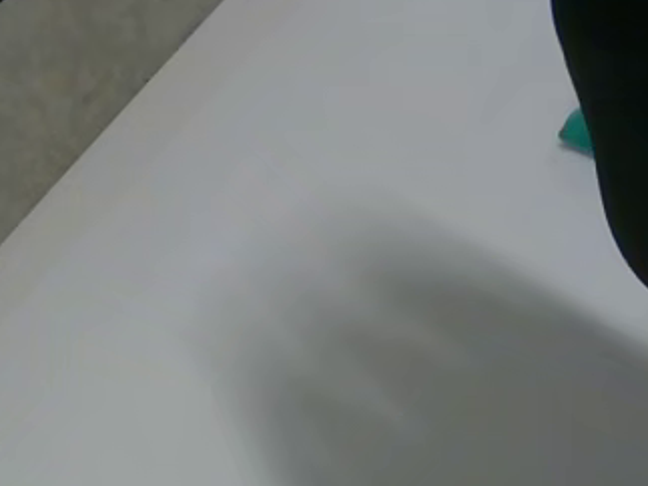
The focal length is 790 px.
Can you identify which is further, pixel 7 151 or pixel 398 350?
pixel 7 151

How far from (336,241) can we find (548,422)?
5.04 inches

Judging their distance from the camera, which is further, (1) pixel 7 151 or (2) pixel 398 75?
(1) pixel 7 151

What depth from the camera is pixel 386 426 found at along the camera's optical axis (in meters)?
0.23

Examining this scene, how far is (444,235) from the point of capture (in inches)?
10.76

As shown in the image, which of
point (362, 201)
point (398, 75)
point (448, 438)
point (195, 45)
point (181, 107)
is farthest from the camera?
point (195, 45)

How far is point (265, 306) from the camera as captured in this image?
1.037 feet

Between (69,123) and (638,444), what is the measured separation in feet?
1.90

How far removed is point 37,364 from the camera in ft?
1.42

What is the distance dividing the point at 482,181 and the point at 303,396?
0.10 m

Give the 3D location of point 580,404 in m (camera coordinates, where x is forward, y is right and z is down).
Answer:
(0.200, 0.061, 0.039)

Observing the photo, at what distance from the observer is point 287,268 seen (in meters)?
0.32

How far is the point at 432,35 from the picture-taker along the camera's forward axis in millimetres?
368

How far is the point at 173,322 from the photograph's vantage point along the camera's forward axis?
0.36m

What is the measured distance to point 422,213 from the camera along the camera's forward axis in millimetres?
288

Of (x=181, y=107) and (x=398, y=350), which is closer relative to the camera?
(x=398, y=350)

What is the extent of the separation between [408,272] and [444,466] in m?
0.08

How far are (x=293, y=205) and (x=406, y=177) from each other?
0.208 ft

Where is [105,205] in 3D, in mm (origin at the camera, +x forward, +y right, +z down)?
(536, -153, -26)

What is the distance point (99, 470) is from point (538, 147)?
212 mm

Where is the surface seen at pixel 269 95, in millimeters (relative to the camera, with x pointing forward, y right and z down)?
(454, -32, -85)

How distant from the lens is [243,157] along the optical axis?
42.2 cm

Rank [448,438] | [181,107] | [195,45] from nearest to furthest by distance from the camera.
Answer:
[448,438] < [181,107] < [195,45]
